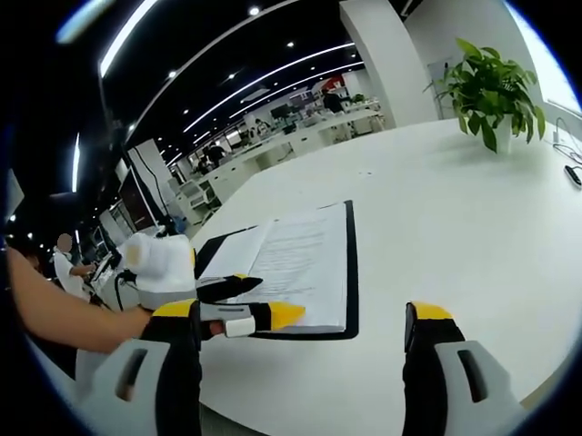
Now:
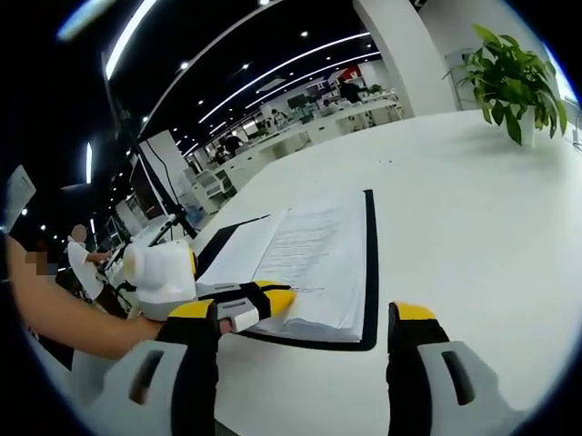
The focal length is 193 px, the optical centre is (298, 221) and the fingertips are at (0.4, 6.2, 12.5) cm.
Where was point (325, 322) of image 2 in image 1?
[313, 317]
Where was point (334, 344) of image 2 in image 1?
[321, 335]
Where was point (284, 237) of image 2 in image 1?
[271, 245]
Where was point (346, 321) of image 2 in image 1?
[331, 314]
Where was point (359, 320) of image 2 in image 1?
[343, 313]
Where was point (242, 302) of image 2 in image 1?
[240, 308]
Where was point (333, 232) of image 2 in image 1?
[317, 239]
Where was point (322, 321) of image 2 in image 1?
[310, 316]
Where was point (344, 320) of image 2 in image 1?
[329, 314]
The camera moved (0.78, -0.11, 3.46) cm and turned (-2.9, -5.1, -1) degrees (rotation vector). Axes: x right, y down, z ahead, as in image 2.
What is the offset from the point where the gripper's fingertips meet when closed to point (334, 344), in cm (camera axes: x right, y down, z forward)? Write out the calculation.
In image 1: (321, 335)
Lens distortion: too large to triangulate
Depth ≈ 17.2 cm
Right of the camera ≈ 3.8 cm
Down from the camera ≈ 13.1 cm
From the fingertips = (right, down, depth) - fingertips = (3.8, 13.1, 17.2) - (0.4, 6.2, 12.5) = (3.4, 6.9, 4.7) cm
Between the fingers? no
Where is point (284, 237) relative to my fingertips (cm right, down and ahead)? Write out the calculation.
In image 1: (271, 245)
Lens distortion: small
Corrected for the turn = (271, 245) rotated by (2.9, 5.1, 1) degrees = (288, 235)
Parallax in x = 288 - 284 = 4 px, too small to triangulate
Depth ≈ 37.0 cm
Right of the camera = (x - centre x) × depth / focal length = (284 - 298) × 37.0 / 193 = -2.7 cm
Down from the camera = (y - centre y) × depth / focal length = (237 - 221) × 37.0 / 193 = 3.1 cm
From the fingertips = (right, down, depth) - fingertips = (-2.7, 3.1, 37.0) - (0.4, 6.2, 12.5) = (-3.1, -3.1, 24.5) cm
Between the fingers? no
